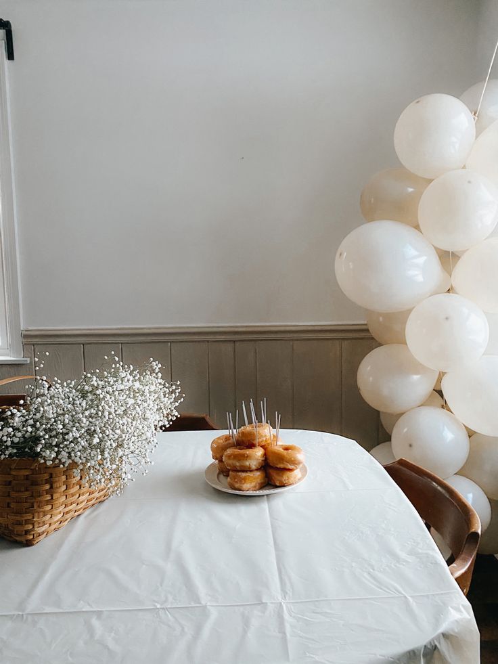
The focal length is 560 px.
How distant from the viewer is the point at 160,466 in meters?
1.48

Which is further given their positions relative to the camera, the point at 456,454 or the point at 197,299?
the point at 197,299

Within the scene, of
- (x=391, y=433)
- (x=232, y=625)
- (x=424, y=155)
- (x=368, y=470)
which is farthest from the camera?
(x=391, y=433)

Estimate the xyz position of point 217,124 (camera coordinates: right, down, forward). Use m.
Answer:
(-0.14, -0.93, 2.49)

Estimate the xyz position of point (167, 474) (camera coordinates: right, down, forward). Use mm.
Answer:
(-208, 364, 1423)

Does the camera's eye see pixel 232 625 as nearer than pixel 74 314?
Yes

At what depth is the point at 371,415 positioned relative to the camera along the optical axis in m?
2.65

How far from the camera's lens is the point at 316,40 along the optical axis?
2445 mm

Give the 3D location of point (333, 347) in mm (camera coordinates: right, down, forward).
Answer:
(393, 73, 2602)

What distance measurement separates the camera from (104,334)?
2.57 meters

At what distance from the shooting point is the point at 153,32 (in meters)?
2.43

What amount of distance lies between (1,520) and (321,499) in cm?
66

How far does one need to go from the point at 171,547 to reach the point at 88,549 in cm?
16

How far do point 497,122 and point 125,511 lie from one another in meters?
1.64

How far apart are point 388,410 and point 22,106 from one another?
203cm

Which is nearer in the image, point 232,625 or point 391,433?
point 232,625

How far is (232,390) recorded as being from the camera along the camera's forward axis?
2.62 meters

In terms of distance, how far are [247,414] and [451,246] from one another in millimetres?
1264

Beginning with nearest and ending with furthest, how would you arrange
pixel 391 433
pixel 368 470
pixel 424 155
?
1. pixel 368 470
2. pixel 424 155
3. pixel 391 433

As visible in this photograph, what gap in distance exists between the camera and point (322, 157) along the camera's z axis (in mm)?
2512

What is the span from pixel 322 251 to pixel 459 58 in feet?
3.38

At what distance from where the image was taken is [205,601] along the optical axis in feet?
2.96

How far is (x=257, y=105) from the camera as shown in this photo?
2.47 metres
